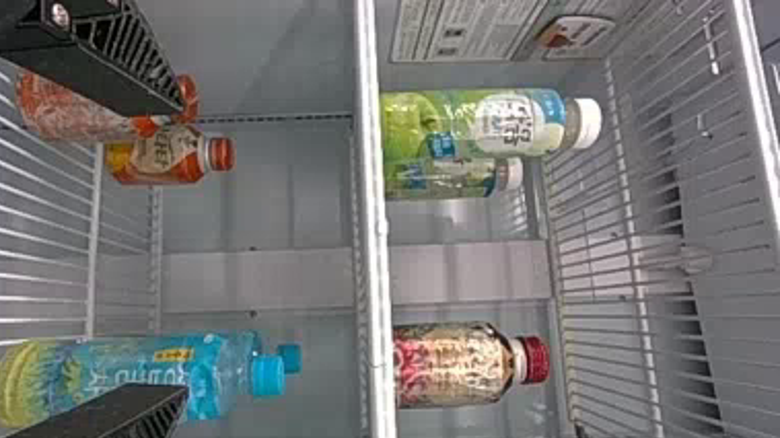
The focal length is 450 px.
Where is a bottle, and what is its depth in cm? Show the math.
Location: (459, 365)
Edge pixels: (469, 324), (473, 404)
Span in pixels = √((473 − 469)² + (404 − 324)²) = 80 px
Real span ≈ 6.1 cm
Distance from the camera = focal length × real span / span in pixels = 450 × 6.1 / 80 = 34.3 cm
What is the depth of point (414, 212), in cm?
66.2
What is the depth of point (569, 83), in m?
0.558
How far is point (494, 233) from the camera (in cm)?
66.0
